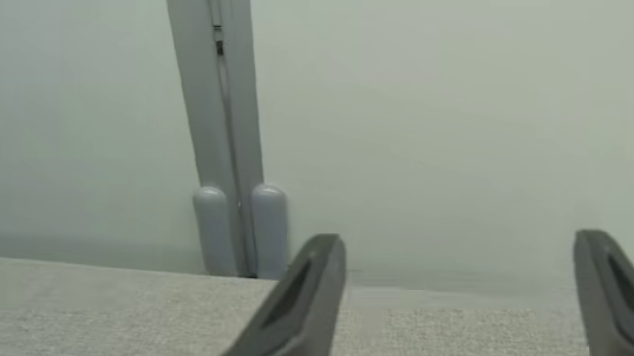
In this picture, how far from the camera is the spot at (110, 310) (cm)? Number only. 38
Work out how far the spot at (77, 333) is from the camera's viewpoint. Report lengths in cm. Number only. 36
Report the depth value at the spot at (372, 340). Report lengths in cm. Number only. 35
